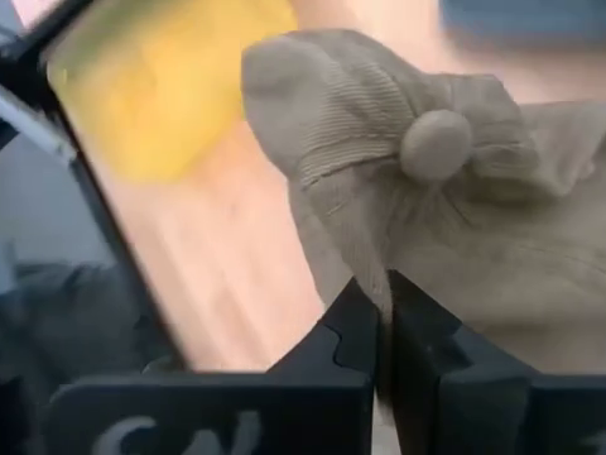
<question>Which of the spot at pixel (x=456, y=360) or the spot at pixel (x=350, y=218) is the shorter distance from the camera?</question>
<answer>The spot at pixel (x=456, y=360)</answer>
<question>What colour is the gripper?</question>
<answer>The gripper is black.</answer>
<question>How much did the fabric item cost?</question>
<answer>I can't tell its price from the photo.</answer>
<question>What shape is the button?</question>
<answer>The button is round.</answer>
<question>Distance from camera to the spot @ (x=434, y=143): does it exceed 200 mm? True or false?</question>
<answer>False</answer>
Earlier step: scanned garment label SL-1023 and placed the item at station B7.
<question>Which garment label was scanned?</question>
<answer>The scanned garment label was SL-1023.</answer>
